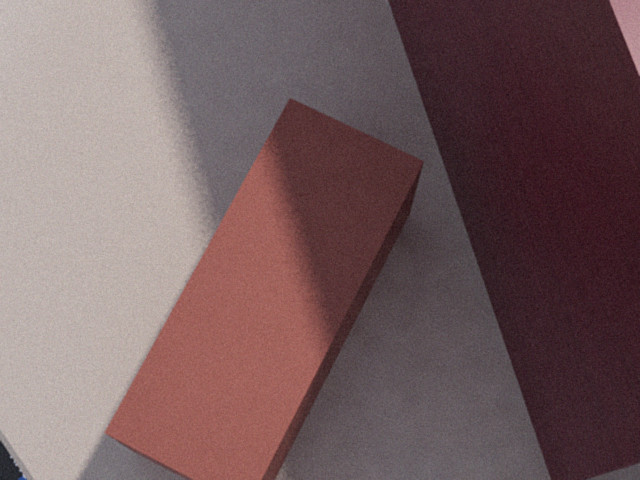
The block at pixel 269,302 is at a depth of 30.6 cm.
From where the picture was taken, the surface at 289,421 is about 29.8 cm away.
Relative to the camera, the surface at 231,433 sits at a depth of 29.7 cm.
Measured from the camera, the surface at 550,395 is 31.5 cm away.
